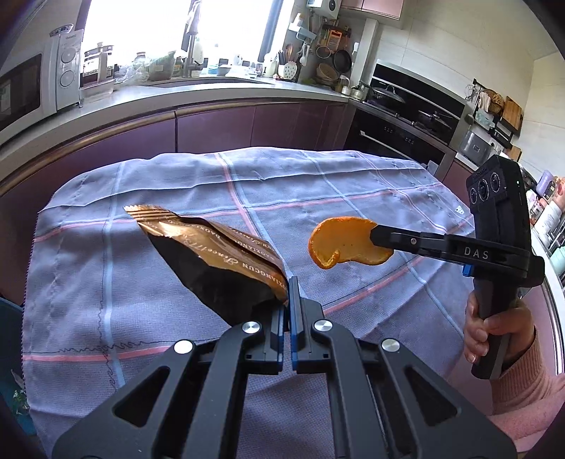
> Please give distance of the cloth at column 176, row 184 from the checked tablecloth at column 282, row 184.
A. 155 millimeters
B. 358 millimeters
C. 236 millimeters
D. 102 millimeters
A
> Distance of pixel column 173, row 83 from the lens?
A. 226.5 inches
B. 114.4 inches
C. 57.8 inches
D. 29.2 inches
D
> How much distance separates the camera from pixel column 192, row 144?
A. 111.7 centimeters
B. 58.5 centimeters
B
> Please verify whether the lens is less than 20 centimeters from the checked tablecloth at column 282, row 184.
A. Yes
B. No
B
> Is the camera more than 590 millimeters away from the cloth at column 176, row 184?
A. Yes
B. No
B
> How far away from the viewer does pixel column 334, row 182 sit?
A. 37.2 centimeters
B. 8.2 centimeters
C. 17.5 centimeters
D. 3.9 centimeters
A
